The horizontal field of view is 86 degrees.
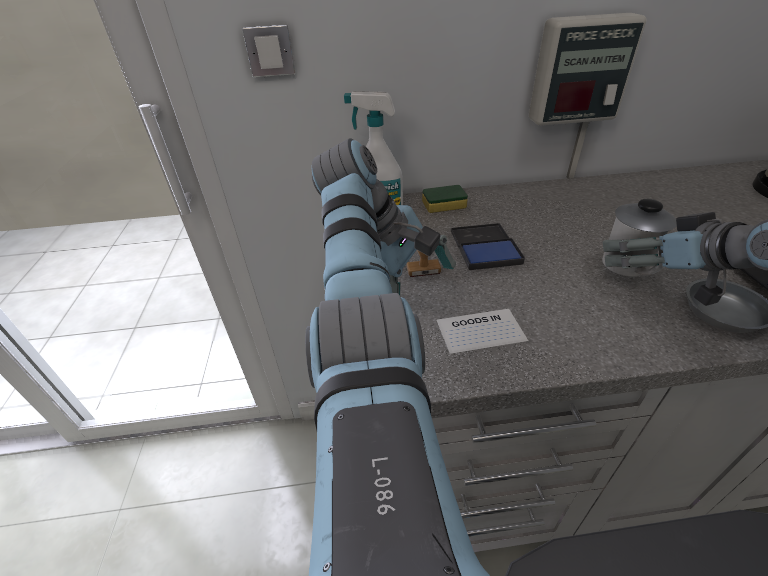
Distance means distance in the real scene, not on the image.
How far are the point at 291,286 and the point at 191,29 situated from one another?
2.110 feet

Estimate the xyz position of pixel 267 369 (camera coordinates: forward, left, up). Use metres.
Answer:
(1.406, 0.395, -0.276)

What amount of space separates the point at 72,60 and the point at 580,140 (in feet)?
8.69

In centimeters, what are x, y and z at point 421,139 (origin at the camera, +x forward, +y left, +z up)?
(96.9, -8.8, 34.7)

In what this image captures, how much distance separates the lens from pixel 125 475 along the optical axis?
1.45m

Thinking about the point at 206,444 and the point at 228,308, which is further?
the point at 206,444

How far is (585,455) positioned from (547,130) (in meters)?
0.73

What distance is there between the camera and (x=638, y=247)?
65.0cm

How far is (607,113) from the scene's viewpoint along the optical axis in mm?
919

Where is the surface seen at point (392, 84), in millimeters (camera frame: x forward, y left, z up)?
(886, -18, 435)

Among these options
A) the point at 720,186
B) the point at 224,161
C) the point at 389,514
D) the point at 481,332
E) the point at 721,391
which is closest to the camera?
the point at 389,514

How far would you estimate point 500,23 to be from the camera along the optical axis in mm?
838

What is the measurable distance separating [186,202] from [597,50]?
0.93 m

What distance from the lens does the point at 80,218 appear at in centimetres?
281.8

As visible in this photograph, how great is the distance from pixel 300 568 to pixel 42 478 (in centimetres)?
99.7

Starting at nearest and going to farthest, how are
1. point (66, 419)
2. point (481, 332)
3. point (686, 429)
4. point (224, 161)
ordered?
1. point (481, 332)
2. point (686, 429)
3. point (224, 161)
4. point (66, 419)

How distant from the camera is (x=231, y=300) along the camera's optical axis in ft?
3.99

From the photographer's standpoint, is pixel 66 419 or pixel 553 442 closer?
pixel 553 442

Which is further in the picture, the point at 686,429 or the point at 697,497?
the point at 697,497

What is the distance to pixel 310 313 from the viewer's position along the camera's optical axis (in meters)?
1.27

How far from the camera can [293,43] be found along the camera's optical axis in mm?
816

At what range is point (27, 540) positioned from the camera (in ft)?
4.27

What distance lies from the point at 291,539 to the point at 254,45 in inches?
52.36
